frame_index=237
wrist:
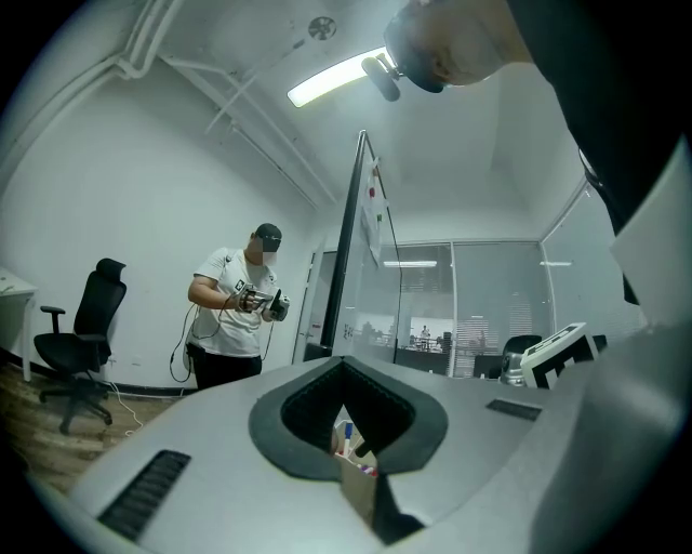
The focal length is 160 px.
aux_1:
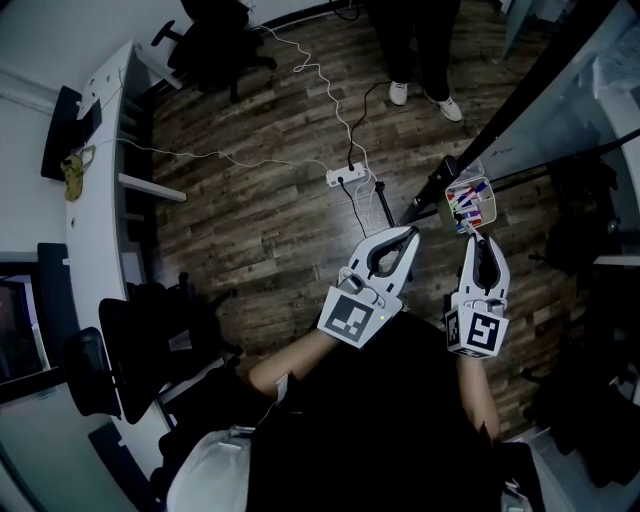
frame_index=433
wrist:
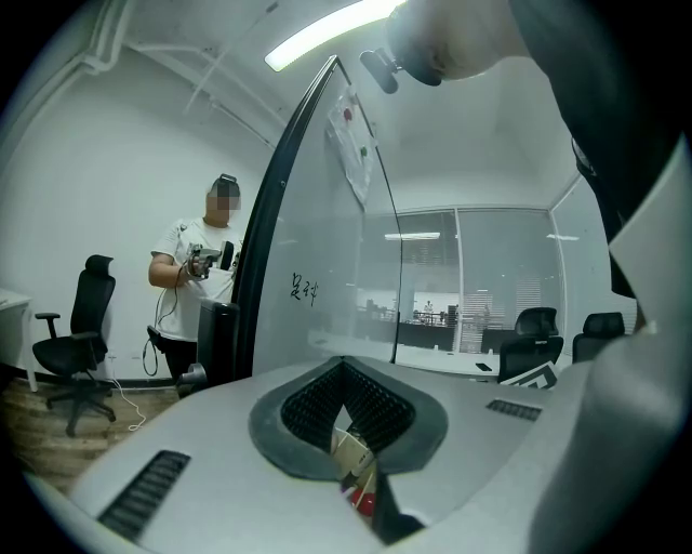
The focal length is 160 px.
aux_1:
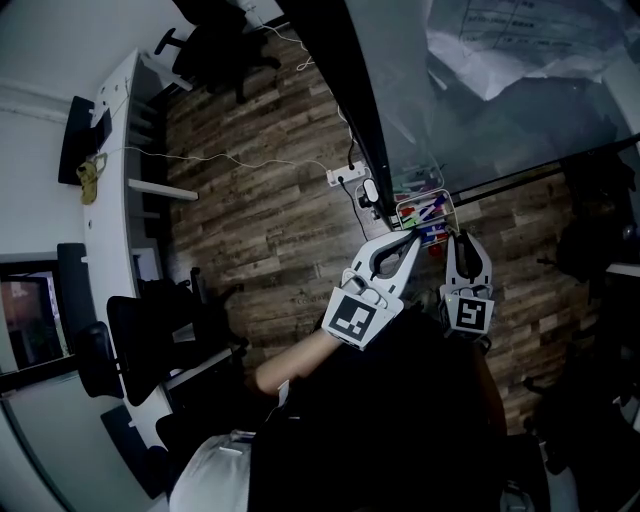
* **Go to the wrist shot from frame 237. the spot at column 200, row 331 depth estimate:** 56 cm
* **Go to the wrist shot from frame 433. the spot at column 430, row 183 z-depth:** 178 cm
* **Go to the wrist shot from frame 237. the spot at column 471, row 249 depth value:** 171 cm
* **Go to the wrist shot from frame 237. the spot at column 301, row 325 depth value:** 243 cm
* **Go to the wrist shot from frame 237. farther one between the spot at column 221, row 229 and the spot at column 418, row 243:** The spot at column 418, row 243
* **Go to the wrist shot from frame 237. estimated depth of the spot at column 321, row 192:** 274 cm
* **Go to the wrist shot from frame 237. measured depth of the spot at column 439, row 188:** 209 cm
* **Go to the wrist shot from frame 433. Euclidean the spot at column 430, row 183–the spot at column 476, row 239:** 91 cm
